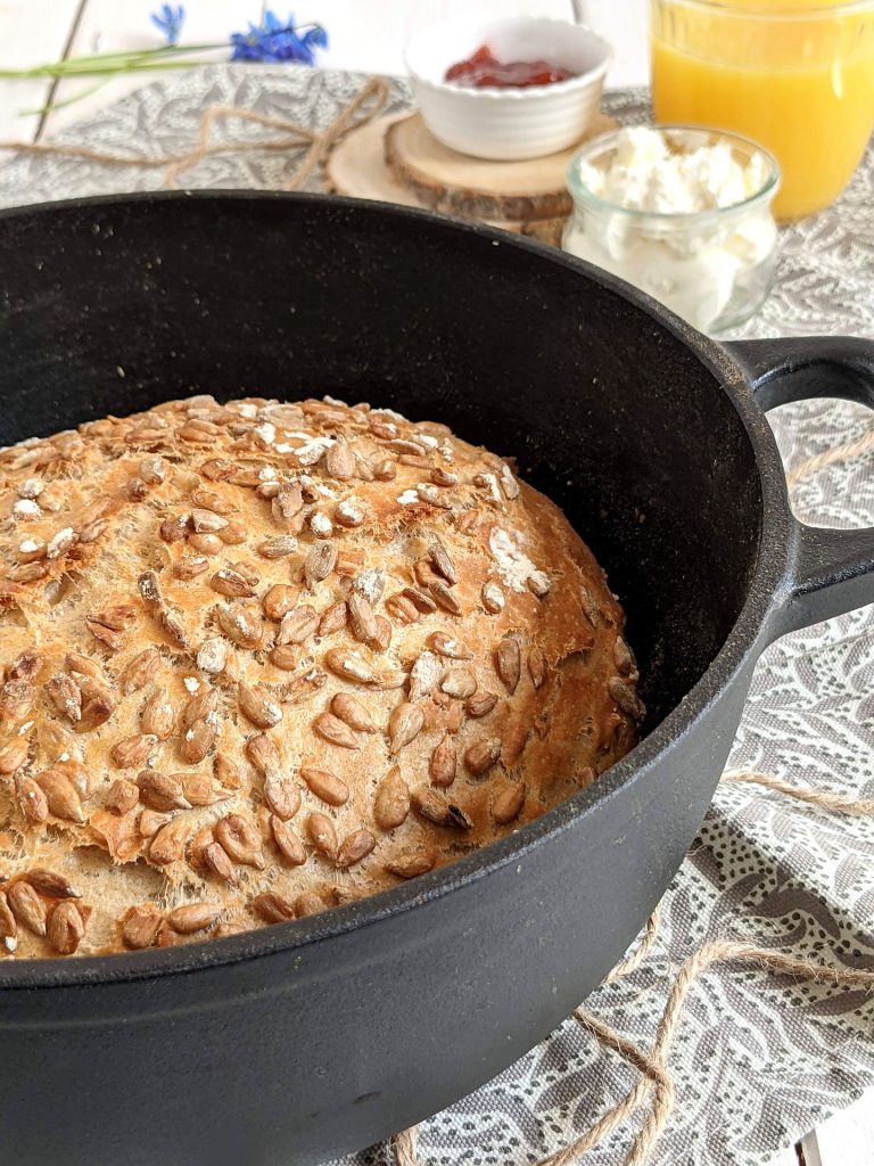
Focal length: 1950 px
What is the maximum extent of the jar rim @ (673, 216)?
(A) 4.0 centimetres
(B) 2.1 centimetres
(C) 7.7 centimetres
C
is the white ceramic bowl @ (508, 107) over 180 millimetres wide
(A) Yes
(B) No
B
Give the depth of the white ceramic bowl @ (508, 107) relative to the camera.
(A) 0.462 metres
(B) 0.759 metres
B
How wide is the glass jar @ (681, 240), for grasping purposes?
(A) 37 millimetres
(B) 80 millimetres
B
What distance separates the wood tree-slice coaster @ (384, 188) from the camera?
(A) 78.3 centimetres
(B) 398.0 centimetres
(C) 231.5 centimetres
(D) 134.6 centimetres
A
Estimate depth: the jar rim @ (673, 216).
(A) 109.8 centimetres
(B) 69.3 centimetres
B
